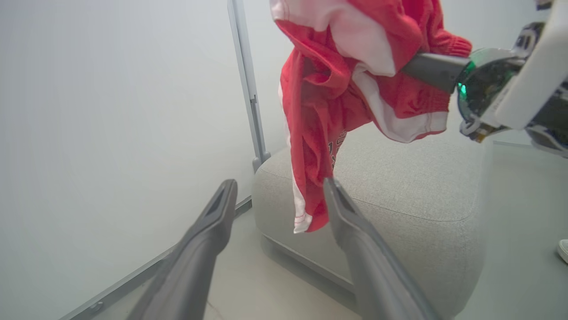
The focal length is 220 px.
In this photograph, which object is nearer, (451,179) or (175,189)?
(451,179)

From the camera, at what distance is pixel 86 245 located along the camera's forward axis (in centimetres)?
54.4

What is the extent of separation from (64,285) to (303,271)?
63.7 centimetres

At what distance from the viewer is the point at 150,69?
0.586 meters

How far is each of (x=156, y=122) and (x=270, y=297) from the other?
0.592 meters

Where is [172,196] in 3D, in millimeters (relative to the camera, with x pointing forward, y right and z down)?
(704, -359, 136)

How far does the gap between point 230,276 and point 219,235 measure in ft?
2.345

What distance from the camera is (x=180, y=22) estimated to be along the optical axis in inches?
24.52

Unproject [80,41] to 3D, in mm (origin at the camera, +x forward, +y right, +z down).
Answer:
(463, -456, -257)

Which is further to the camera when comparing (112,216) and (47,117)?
(112,216)

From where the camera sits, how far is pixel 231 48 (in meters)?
0.770

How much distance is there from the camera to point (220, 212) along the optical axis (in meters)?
0.080

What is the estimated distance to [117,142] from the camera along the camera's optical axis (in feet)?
1.838

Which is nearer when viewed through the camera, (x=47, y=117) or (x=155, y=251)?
(x=47, y=117)

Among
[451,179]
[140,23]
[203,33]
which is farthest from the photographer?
[203,33]

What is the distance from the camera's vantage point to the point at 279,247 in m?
0.657

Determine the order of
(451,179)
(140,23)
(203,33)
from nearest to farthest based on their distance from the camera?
(451,179) → (140,23) → (203,33)

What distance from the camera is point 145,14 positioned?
1.806 feet

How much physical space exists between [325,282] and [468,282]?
36.5 centimetres

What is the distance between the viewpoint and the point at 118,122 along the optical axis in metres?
0.554

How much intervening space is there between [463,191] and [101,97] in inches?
32.02

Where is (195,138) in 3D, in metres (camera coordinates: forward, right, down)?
(0.726, -0.293, -0.057)
